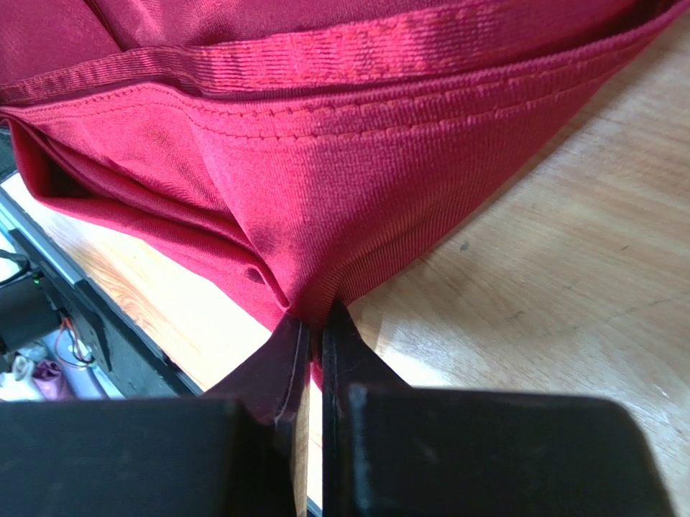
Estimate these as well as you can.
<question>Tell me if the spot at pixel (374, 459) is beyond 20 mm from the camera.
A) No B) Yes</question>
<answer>B) Yes</answer>
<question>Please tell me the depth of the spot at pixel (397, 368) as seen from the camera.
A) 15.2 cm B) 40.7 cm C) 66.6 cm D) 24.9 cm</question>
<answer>A) 15.2 cm</answer>
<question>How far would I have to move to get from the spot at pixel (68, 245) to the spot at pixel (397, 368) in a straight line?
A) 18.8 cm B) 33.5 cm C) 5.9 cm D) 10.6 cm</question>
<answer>B) 33.5 cm</answer>
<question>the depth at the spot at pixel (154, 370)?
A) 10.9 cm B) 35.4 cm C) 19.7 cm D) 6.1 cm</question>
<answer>B) 35.4 cm</answer>
